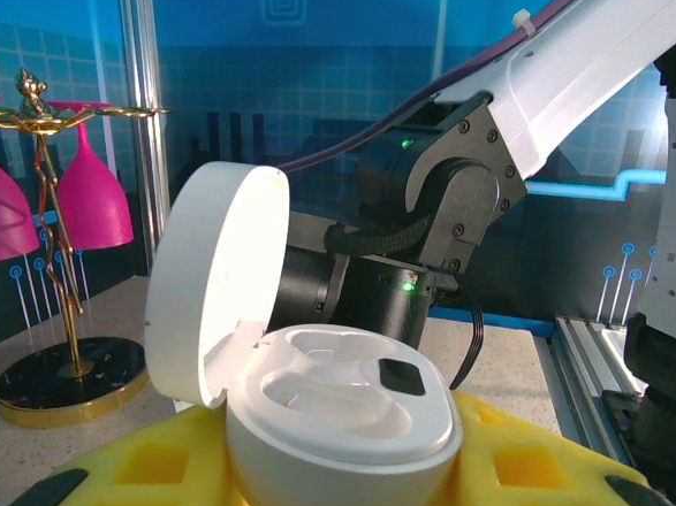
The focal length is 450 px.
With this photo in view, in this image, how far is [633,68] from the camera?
246 mm

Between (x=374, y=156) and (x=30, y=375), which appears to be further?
(x=30, y=375)

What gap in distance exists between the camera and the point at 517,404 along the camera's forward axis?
499mm

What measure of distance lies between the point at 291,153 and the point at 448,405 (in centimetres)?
72.3

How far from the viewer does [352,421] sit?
0.073 meters

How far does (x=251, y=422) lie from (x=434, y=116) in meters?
0.215

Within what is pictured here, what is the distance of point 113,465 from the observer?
6.6 centimetres

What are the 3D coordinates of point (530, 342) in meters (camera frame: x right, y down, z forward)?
(0.277, 0.129, 0.642)

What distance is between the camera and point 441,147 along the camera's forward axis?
0.708ft

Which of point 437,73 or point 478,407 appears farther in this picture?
point 437,73

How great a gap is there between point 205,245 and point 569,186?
70.4 cm

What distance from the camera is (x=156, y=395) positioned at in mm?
496

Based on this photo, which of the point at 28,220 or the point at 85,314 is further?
the point at 85,314

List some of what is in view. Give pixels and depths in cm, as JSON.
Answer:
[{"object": "charging case", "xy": [336, 429], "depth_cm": 6.9}]

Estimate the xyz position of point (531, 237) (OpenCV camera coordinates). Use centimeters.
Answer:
(30.2, -2.4, 69.9)

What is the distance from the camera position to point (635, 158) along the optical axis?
0.636m

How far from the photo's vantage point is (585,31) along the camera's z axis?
231mm

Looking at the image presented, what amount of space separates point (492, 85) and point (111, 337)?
546 mm
